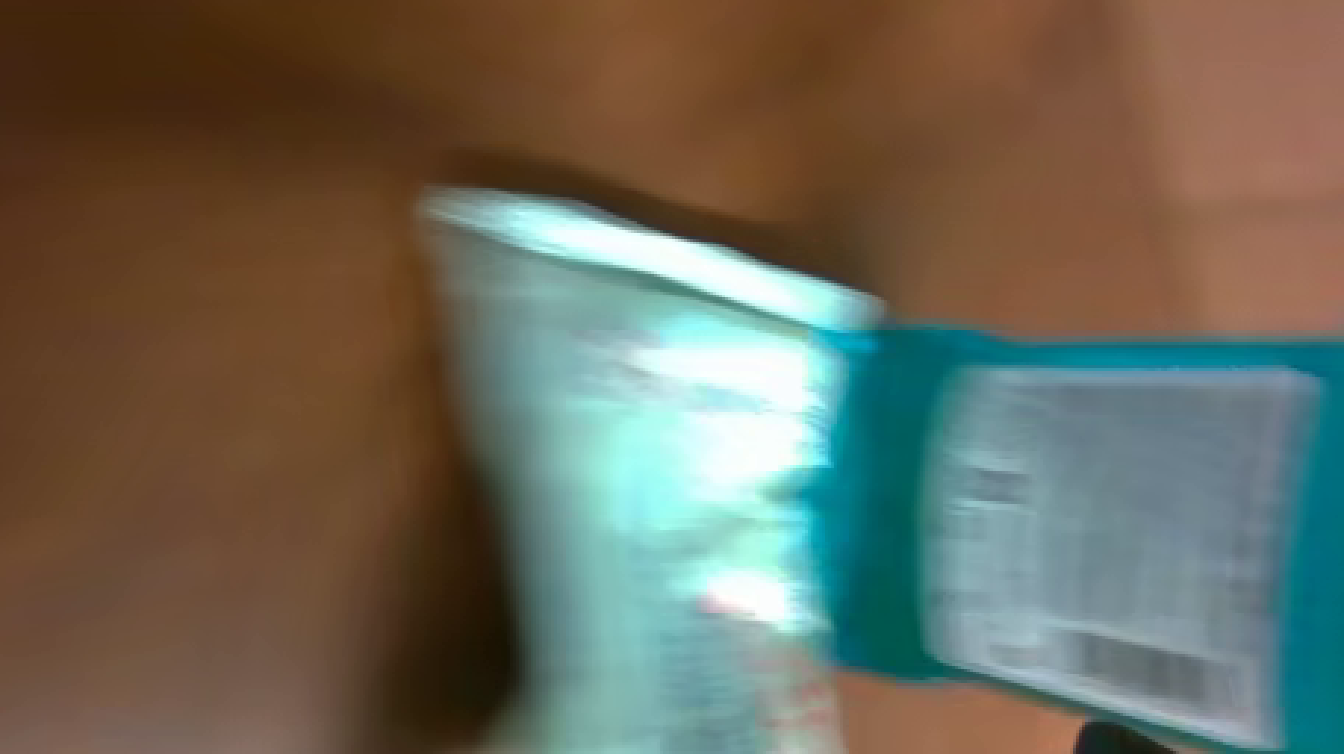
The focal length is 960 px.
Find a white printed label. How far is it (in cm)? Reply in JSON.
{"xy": [1112, 478], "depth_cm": 15.8}
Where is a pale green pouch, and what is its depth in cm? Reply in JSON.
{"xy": [646, 363], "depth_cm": 17.5}
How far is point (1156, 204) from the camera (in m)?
0.30
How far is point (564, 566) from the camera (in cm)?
17.0
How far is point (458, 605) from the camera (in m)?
0.17
